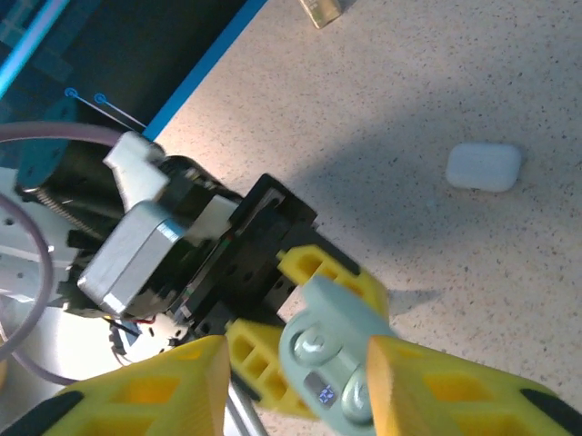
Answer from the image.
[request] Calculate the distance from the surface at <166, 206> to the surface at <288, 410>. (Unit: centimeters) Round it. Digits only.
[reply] 10
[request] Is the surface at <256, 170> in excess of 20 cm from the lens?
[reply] yes
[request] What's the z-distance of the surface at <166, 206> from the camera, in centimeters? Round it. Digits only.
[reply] 14
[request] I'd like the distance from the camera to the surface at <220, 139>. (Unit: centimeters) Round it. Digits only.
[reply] 55
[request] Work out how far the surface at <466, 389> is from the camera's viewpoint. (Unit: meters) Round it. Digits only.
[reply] 0.07
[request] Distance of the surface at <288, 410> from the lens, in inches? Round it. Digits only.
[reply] 6
